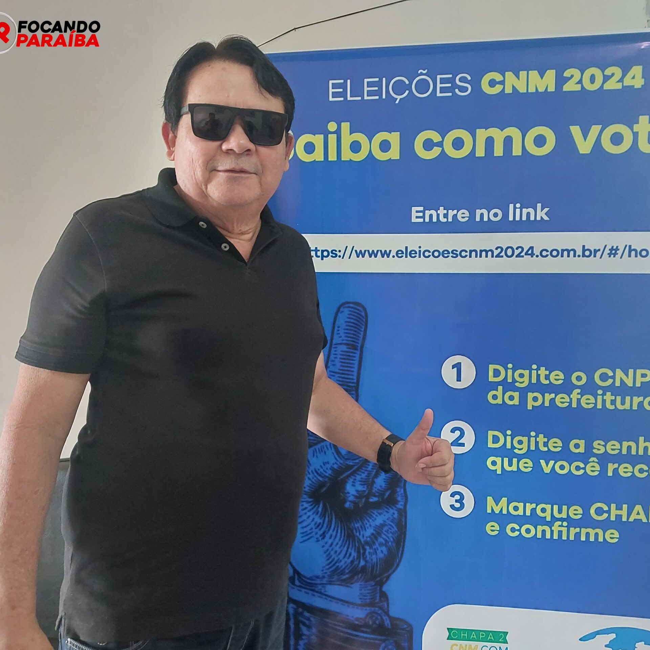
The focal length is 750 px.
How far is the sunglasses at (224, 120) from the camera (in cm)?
112.8
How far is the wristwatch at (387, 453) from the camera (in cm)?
121.0
